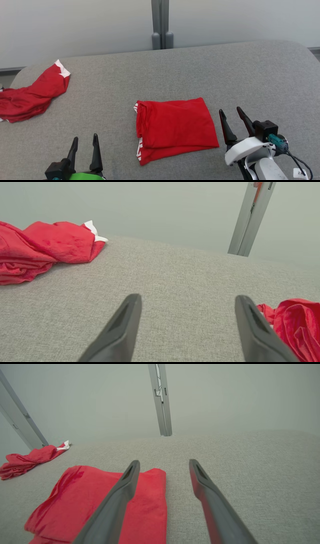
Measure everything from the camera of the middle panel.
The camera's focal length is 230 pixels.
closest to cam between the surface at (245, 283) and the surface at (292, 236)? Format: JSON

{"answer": "surface at (245, 283)"}

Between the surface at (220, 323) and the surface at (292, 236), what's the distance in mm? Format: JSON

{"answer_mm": 607}

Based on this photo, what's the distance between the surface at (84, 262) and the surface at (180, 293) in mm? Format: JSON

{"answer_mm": 151}

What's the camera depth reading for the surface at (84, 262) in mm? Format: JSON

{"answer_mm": 353}

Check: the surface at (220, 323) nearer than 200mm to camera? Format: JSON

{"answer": false}

